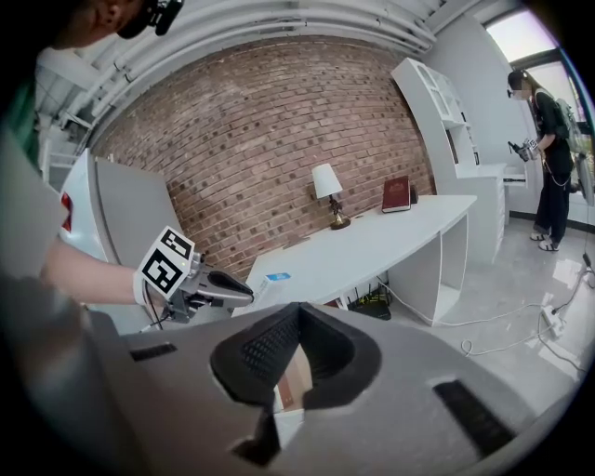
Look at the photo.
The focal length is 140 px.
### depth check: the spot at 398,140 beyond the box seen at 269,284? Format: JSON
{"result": true}

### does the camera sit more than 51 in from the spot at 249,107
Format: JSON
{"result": false}

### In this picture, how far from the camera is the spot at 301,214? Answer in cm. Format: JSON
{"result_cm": 90.6}

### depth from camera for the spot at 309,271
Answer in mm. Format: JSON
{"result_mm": 496}

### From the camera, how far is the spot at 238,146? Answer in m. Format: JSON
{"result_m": 0.763}

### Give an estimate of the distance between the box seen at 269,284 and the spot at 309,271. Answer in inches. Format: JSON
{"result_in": 10.7}

